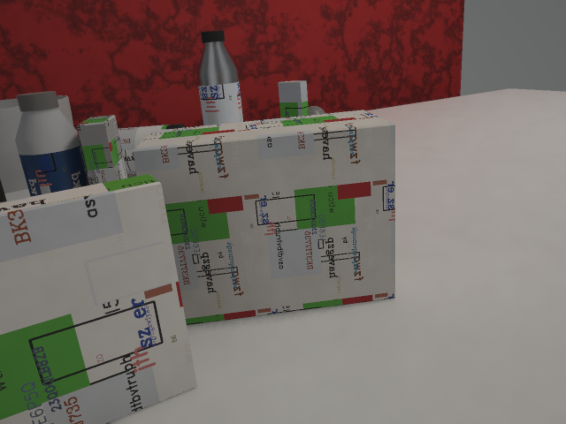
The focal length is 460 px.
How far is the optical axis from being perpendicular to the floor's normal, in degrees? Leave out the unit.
20
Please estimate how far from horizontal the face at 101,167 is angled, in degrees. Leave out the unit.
90
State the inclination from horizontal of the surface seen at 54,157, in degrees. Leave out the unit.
90
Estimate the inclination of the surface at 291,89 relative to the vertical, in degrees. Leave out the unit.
0
